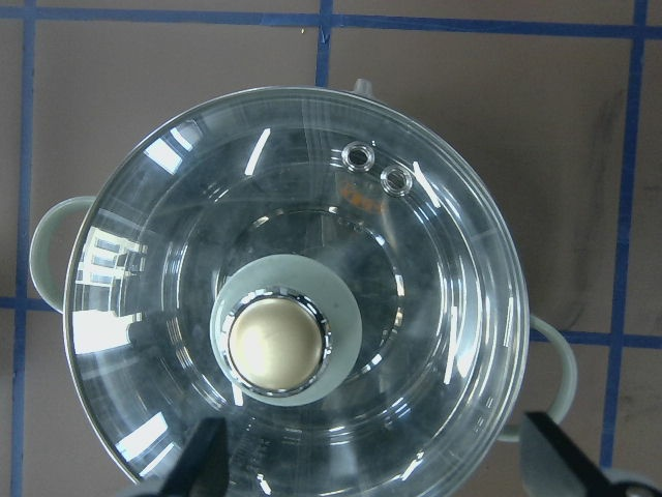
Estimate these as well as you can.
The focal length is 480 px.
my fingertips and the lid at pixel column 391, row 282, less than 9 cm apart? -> nope
